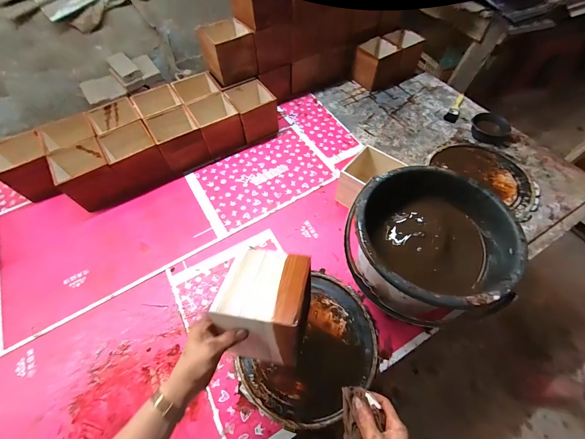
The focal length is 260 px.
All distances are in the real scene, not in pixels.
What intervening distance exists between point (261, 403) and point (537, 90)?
2386 mm

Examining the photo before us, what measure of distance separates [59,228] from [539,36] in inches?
101.78

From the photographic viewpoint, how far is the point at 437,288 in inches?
20.67

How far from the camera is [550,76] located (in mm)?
1675

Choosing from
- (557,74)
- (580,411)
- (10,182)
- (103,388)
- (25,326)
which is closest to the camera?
(103,388)

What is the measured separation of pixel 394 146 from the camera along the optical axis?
2.848 ft

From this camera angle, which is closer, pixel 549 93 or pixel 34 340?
pixel 34 340

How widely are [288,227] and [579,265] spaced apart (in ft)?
4.962

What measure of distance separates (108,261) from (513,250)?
0.864 metres

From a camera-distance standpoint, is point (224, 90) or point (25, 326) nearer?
point (25, 326)

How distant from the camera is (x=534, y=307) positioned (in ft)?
3.734

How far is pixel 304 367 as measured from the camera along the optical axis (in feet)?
1.804

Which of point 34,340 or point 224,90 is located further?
point 224,90

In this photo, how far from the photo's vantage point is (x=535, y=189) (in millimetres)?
743

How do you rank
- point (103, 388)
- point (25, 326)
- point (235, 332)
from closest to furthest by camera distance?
point (235, 332), point (103, 388), point (25, 326)

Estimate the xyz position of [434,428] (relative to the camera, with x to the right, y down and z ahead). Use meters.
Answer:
(0.543, 0.795, 1.009)

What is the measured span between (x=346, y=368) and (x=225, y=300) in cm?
32.6

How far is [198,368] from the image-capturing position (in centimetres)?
34.7

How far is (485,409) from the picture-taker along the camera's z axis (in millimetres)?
1029

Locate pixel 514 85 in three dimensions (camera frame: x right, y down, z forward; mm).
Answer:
(1488, -896, 1763)

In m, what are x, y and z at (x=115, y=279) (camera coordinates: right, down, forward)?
(-0.439, 0.150, 0.655)

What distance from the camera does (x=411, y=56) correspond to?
3.248ft

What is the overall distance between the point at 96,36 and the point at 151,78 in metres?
0.302
